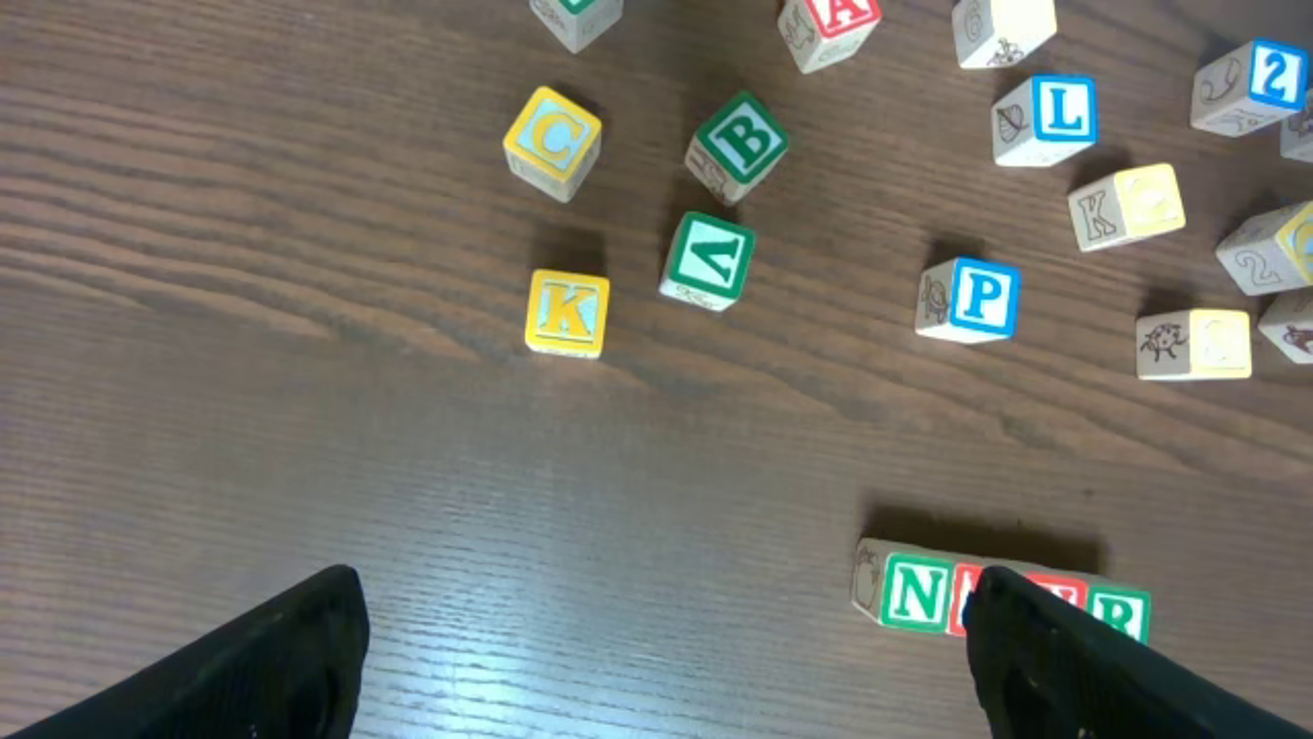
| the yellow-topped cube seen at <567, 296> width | 0.031 metres |
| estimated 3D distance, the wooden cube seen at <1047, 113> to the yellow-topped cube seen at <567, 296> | 0.224 metres |
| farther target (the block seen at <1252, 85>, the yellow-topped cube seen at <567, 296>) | the block |
